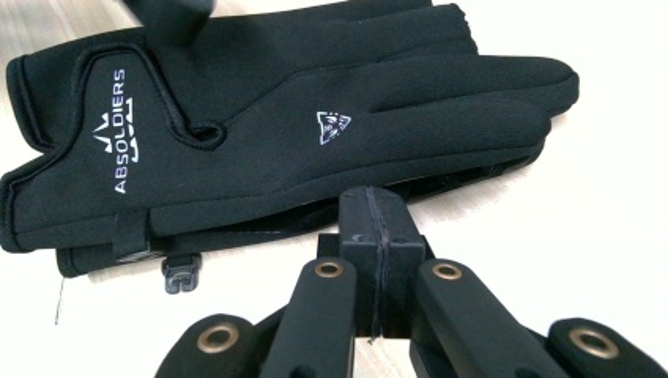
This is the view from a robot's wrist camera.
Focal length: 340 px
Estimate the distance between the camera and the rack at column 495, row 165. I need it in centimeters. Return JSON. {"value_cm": null}
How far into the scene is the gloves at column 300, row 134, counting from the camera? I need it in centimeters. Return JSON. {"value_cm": 13.6}
